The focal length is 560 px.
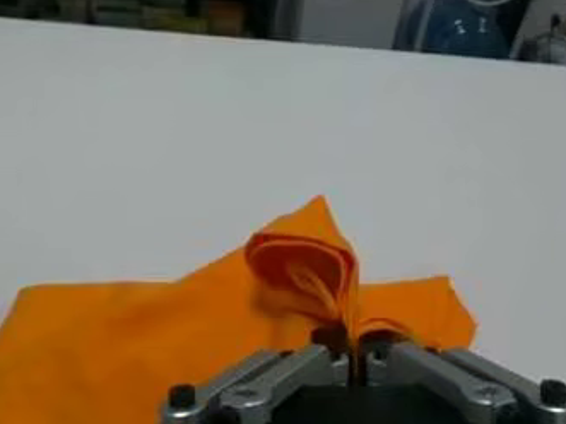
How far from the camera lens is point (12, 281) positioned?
0.37m

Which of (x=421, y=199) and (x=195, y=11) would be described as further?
(x=195, y=11)

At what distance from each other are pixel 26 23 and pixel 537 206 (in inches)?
20.69

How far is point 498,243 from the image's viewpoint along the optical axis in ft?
1.43

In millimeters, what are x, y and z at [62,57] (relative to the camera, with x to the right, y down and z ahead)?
(-210, -148, 547)

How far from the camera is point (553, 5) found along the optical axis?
2022 millimetres

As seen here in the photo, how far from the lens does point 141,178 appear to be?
445 millimetres

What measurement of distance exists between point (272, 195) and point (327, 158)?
71 mm

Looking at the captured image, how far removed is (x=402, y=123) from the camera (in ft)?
1.76

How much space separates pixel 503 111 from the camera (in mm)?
572

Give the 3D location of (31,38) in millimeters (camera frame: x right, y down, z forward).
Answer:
(-246, -171, 564)

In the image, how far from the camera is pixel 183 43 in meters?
0.59

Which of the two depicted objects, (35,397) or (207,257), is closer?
(35,397)

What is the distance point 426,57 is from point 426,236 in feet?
0.94

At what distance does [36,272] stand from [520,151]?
1.407 ft

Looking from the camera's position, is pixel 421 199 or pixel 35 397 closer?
pixel 35 397

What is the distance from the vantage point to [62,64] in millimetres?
539

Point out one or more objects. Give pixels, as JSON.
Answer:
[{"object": "shirt", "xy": [305, 272]}]
